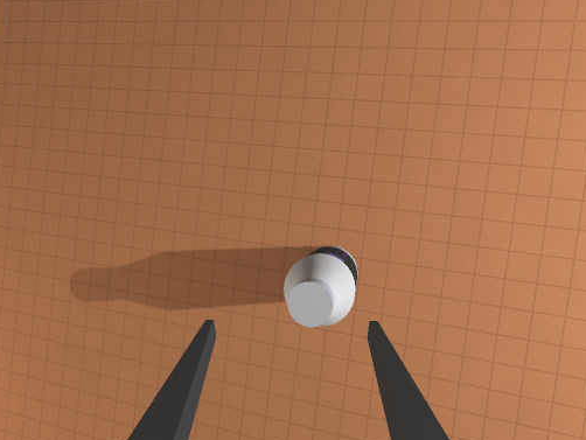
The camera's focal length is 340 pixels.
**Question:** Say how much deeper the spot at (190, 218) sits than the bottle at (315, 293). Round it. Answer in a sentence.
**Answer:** Along the optical axis, the spot at (190, 218) is offset behind the bottle at (315, 293) by 0.17 meters.

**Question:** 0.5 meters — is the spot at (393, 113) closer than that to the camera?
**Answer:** Yes.

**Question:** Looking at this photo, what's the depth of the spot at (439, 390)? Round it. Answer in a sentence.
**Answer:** The camera is separated from the spot at (439, 390) by 0.33 meters.

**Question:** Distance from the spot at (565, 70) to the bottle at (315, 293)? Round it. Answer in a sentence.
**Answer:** The 3D distance between the bottle at (315, 293) and the spot at (565, 70) comes to 0.31 meters.

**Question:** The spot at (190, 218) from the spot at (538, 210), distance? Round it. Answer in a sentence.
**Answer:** Taking depth into account, the spot at (190, 218) and the spot at (538, 210) are 0.36 meters apart.

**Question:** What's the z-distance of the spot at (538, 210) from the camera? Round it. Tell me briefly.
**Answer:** The spot at (538, 210) is at a depth of 0.31 meters.

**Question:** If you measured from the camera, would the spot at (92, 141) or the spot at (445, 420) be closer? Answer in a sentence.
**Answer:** Weighing the spot at (92, 141) against the spot at (445, 420) for camera distance, the nearer is the spot at (445, 420).

